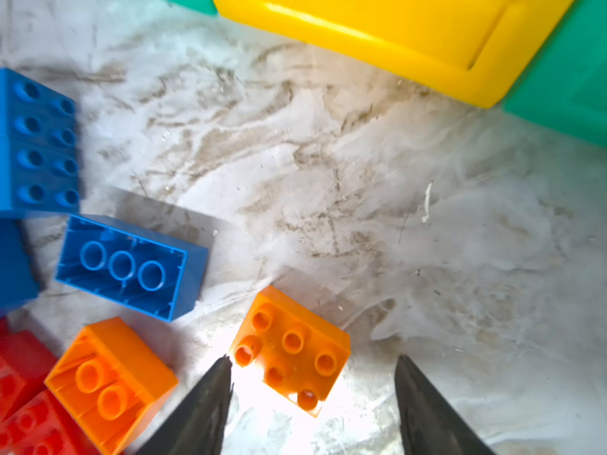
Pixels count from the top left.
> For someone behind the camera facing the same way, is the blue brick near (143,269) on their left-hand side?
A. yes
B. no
A.
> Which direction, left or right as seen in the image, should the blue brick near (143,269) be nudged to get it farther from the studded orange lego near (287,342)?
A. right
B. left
B.
